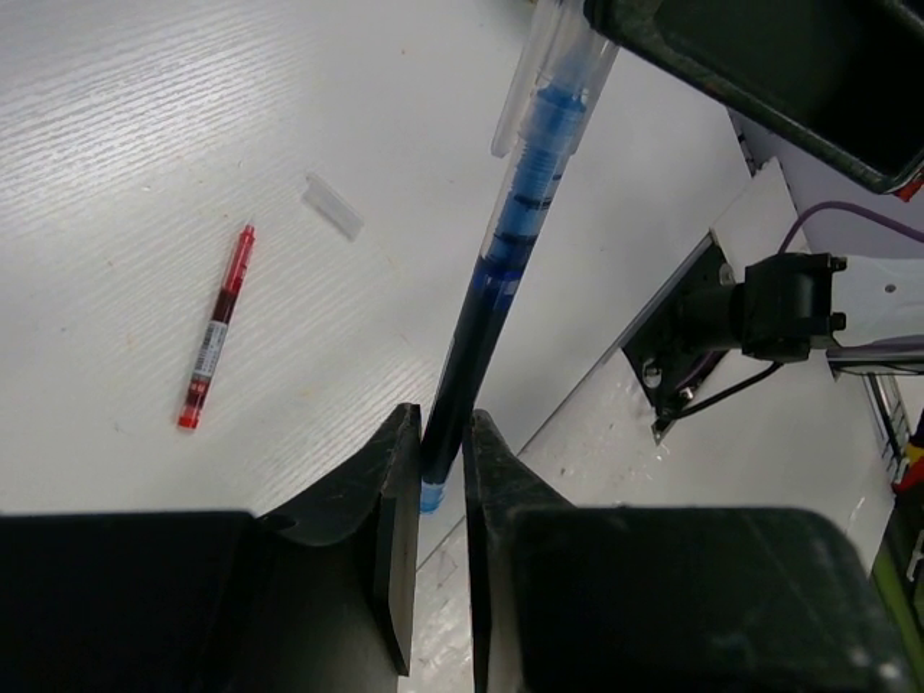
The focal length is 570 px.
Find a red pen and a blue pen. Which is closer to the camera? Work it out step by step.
Red pen: at (210, 350), depth ≈ 30.0 cm
Blue pen: at (566, 61), depth ≈ 9.1 cm
Comparison: 9.1 < 30.0
Closer: blue pen
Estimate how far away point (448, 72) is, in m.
0.41
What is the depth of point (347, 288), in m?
0.35
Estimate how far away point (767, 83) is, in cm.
9.5
